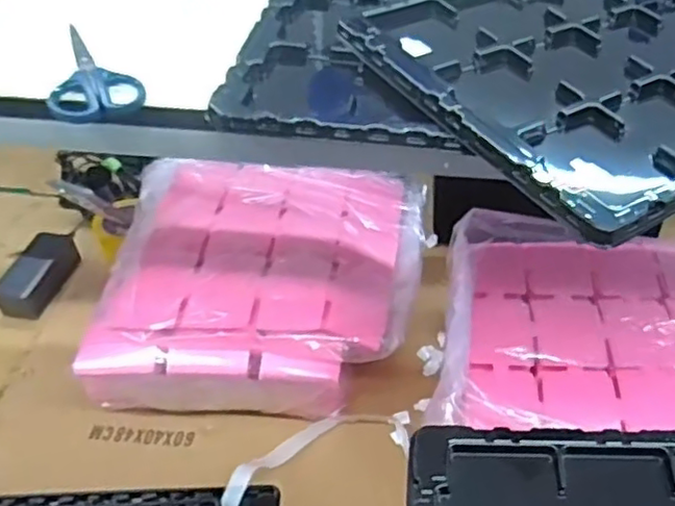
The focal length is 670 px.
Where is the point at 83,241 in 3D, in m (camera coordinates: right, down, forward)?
(-0.369, -0.016, 1.096)

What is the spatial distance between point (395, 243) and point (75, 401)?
0.445 m

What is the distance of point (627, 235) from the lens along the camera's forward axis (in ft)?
1.303

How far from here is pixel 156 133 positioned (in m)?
0.547

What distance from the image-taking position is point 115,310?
31.69 inches

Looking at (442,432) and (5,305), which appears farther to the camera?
(5,305)

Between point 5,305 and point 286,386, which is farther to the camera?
point 5,305

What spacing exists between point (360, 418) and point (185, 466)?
0.214 m

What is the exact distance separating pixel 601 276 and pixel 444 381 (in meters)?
0.245

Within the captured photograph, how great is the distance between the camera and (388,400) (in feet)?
2.903

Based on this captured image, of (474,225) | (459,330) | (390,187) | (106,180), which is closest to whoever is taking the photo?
(459,330)

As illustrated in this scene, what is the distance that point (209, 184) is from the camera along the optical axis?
90.8 centimetres

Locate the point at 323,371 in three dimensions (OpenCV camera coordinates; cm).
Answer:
(-1.0, 13.7, 77.7)

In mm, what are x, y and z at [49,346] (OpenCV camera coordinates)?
(-373, 127, 978)

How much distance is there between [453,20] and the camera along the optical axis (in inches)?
23.99

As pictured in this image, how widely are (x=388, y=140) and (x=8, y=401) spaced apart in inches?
26.39

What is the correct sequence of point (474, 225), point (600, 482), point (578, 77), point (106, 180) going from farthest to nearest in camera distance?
1. point (106, 180)
2. point (474, 225)
3. point (578, 77)
4. point (600, 482)

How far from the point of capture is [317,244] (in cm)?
85.8

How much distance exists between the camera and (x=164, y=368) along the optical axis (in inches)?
31.30

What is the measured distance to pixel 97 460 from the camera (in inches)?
33.30

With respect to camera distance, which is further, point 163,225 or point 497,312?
point 163,225

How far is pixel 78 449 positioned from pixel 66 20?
1.618ft

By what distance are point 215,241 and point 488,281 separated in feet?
1.130
